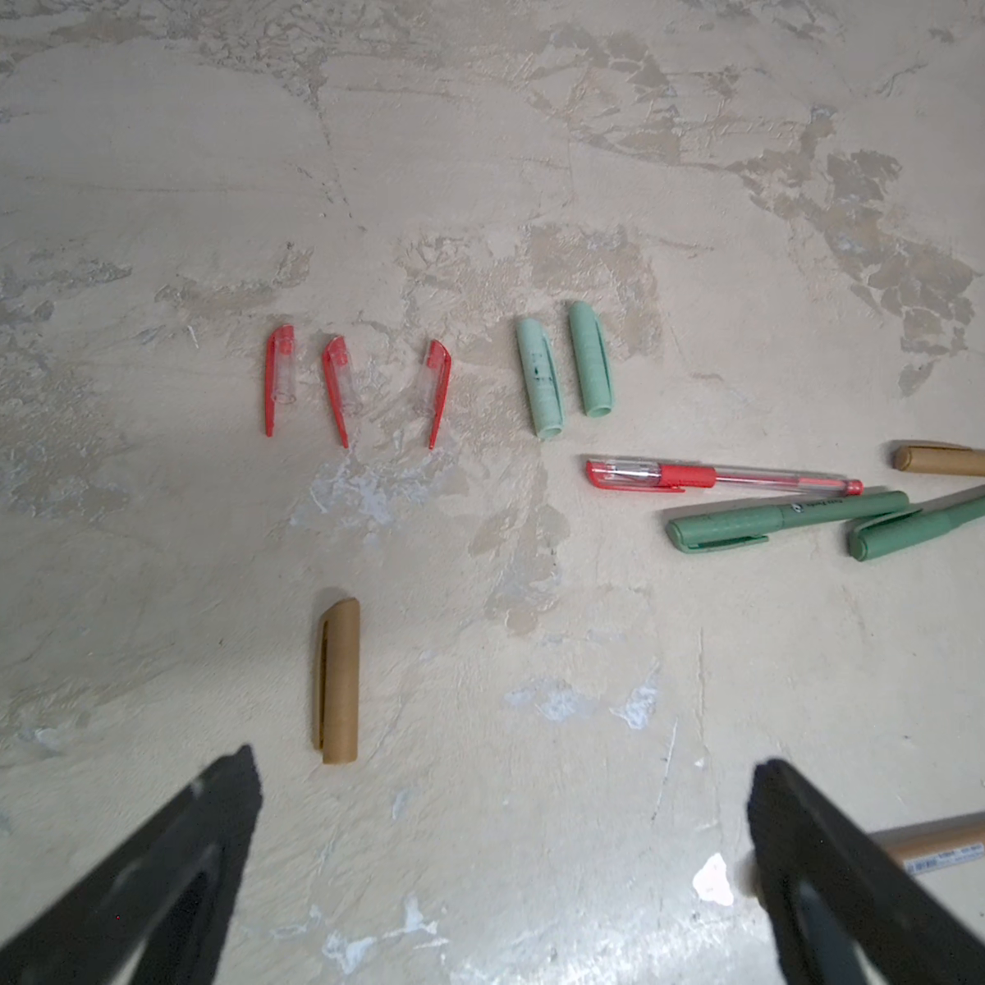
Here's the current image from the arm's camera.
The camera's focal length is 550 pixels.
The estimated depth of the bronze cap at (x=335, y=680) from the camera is 218 mm.
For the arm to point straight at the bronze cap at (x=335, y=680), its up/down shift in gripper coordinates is 77 mm down.
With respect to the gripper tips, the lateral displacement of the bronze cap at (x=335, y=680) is 64 mm to the left.
